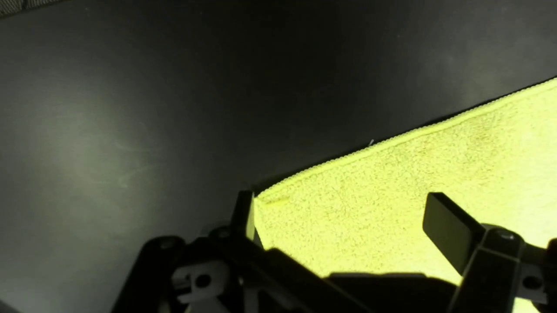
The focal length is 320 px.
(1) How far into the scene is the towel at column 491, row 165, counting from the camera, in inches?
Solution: About 9.0 inches.
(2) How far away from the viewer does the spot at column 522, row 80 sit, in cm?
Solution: The camera is 20.9 centimetres from the spot at column 522, row 80.
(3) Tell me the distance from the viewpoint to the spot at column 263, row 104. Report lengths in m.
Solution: The depth is 0.209 metres.
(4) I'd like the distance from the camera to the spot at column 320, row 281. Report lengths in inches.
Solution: 3.4 inches.
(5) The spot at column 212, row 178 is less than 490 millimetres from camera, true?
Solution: yes
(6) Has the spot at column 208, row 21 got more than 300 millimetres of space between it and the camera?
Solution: no
